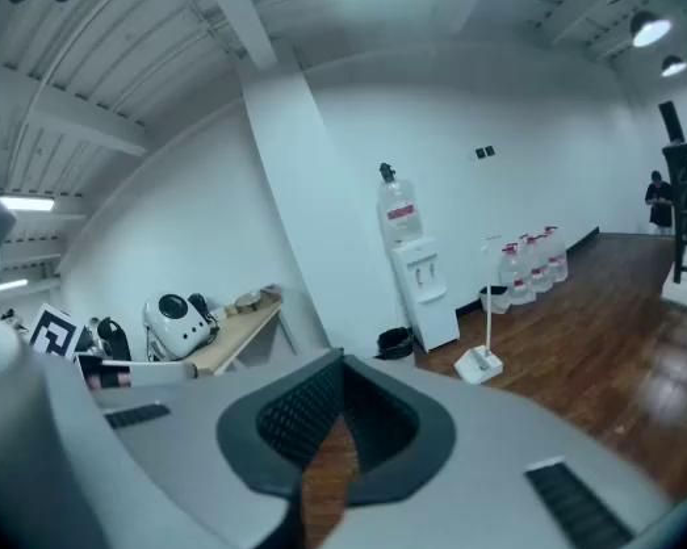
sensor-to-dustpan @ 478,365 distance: 1.10 metres
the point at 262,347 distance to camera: 1.87 metres
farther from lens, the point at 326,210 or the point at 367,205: the point at 367,205
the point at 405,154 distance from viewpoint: 1.45 metres
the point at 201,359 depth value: 0.87 metres
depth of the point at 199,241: 1.68 metres
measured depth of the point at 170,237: 1.68 metres
